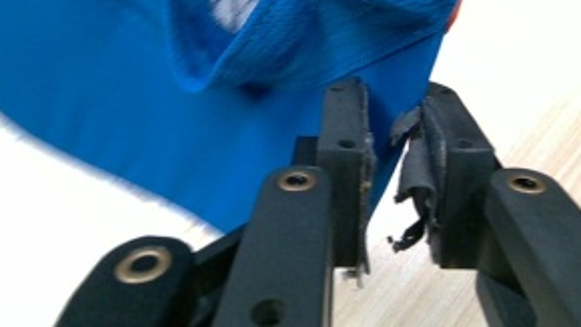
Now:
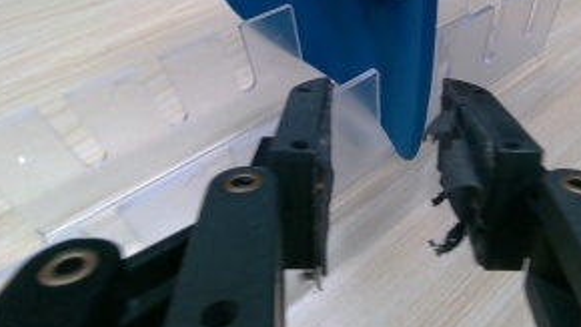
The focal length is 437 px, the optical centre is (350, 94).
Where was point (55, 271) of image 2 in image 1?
on the gripper
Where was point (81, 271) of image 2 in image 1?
on the gripper
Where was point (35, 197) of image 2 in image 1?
out of view
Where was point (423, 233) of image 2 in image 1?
hidden
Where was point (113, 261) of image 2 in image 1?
on the gripper
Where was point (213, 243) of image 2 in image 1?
on the gripper
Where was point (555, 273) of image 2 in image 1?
on the gripper
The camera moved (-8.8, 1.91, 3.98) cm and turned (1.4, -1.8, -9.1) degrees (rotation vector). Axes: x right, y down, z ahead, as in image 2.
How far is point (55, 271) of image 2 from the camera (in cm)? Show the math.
Same point in image 1: it moves with the camera, so can't triangulate
Depth by eye ≈ 5.6 cm
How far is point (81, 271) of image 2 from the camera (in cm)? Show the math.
Same point in image 1: it moves with the camera, so can't triangulate
Depth by eye ≈ 5.6 cm
